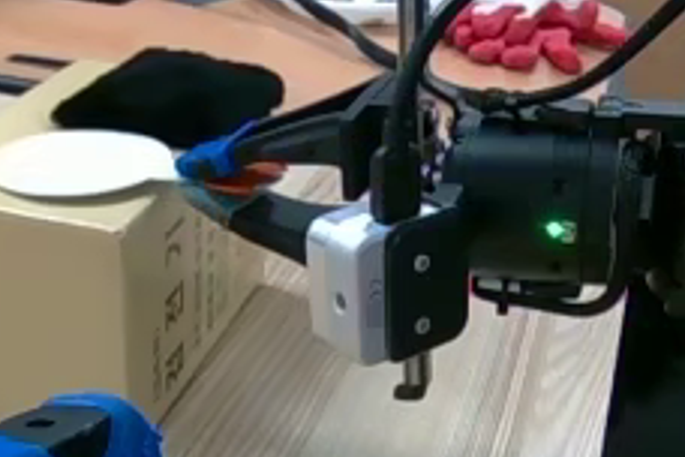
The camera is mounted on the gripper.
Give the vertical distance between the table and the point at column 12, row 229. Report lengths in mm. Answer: Its height is 95 mm.
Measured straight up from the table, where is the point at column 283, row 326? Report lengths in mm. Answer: It's 0 mm up.
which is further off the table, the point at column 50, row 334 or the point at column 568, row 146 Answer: It's the point at column 568, row 146.
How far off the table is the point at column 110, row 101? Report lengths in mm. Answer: Its height is 112 mm.
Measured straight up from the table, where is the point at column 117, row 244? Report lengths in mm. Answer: It's 97 mm up.
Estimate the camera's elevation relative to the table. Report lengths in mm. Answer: The camera is at 286 mm.
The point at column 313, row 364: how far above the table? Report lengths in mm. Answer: Its height is 0 mm.
